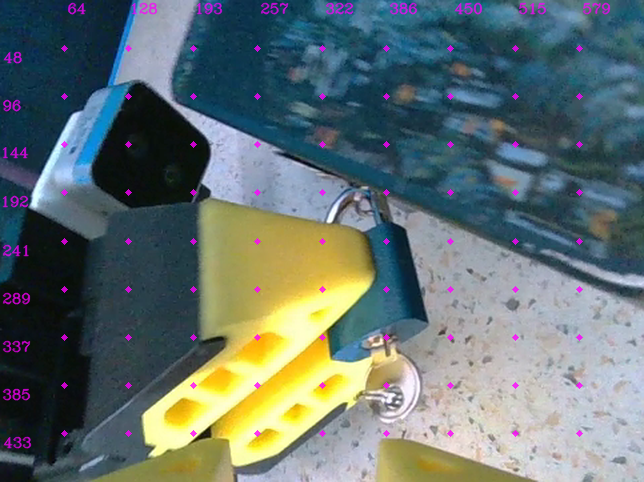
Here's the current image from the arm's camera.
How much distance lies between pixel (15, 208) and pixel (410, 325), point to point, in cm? They're about 65.6 centimetres apart.
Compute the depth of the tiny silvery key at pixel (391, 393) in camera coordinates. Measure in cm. Approximately 16.3 centimetres.
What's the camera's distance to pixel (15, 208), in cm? 62.7 centimetres or so.
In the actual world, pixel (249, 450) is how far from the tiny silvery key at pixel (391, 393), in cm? Looks like 5.0 centimetres.
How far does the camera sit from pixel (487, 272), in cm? About 14.9 centimetres.
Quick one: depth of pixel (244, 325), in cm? 10.1 centimetres or so.
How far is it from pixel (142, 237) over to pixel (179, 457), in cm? 5.8 centimetres or so.
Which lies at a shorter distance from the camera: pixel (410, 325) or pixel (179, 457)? That would be pixel (179, 457).
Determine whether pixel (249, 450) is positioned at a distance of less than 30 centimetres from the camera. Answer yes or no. yes
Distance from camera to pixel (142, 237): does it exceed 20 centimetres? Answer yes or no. no
